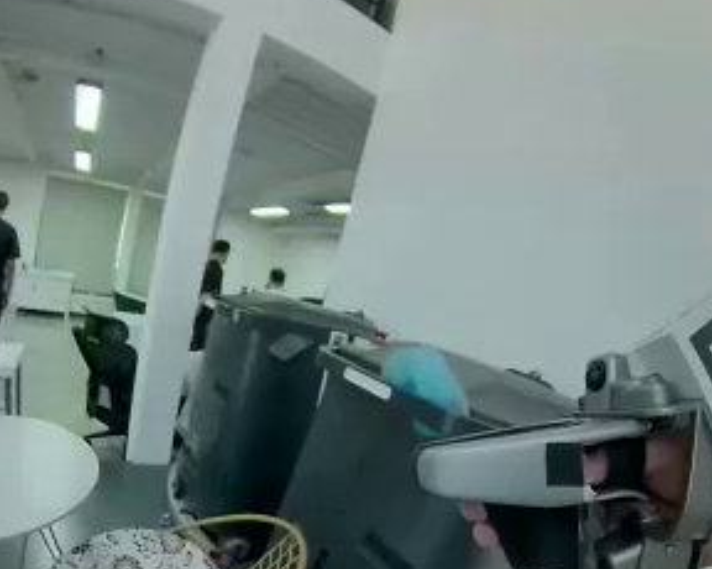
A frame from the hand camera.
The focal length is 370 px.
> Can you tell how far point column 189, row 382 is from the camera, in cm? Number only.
189.7
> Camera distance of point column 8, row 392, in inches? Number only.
51.2
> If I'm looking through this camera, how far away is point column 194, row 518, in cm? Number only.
123.2
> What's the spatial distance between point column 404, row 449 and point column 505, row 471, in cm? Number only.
59.7
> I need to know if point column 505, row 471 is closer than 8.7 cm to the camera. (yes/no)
no
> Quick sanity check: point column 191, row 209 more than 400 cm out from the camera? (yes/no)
no
